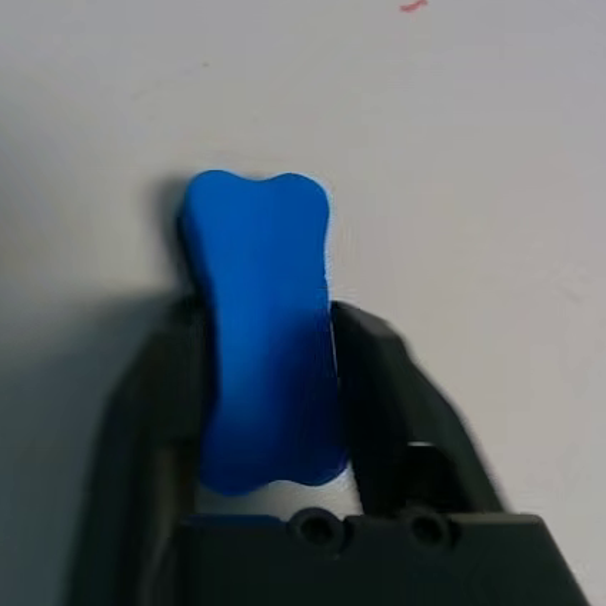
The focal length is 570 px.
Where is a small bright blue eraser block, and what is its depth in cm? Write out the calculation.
Pixel: (255, 235)
Opposite edges: (251, 181), (272, 480)
Span in pixels = sqrt((272 - 251)^2 + (480 - 181)^2) = 300 px
Real span: about 6.5 cm
Distance from the camera = focal length * real span / span in pixels = 570 * 6.5 / 300 = 12.3 cm
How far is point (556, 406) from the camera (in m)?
0.147
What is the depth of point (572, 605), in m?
0.061
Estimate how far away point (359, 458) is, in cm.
10.7
